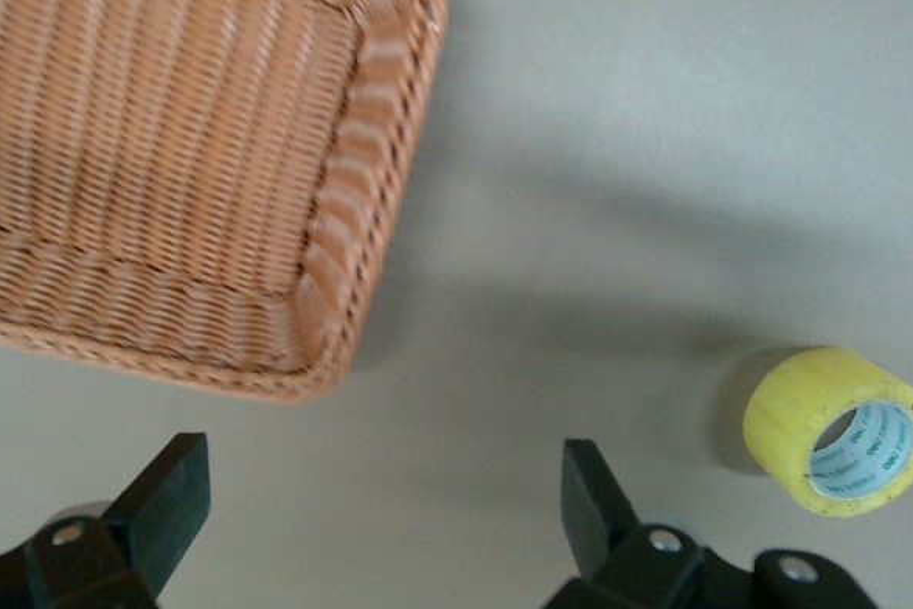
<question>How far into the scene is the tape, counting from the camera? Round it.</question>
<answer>39 centimetres or so.</answer>
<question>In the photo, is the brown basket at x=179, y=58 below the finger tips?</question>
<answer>No.</answer>
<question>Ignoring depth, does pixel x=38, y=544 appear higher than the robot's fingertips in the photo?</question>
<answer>No.</answer>
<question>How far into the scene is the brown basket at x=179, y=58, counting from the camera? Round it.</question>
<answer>32 centimetres or so.</answer>
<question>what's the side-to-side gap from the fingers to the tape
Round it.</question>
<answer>Probably 28 centimetres to the right.</answer>
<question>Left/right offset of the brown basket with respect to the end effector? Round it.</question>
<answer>About 12 centimetres to the left.</answer>
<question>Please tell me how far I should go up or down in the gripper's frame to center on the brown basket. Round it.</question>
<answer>Shift 15 centimetres up to line up.</answer>
